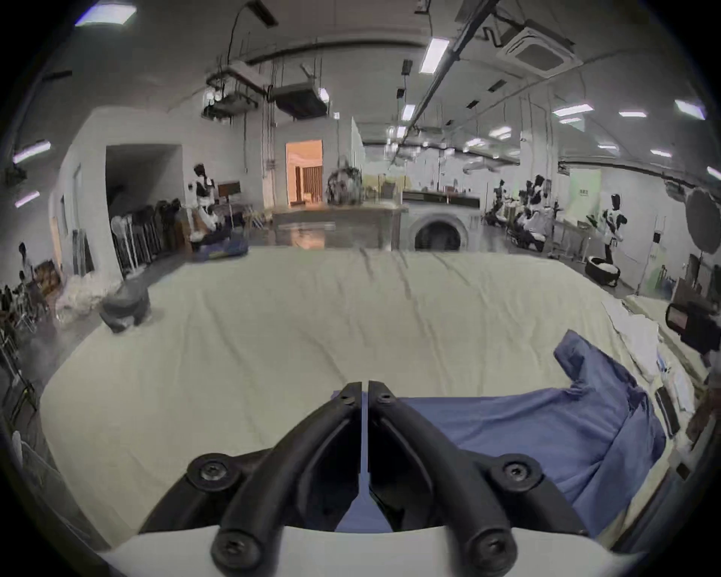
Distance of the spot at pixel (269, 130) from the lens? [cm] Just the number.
470.7
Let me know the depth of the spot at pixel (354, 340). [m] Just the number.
0.391
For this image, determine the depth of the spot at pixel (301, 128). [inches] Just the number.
195.3
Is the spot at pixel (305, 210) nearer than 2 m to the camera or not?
yes
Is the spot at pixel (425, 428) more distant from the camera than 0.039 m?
yes
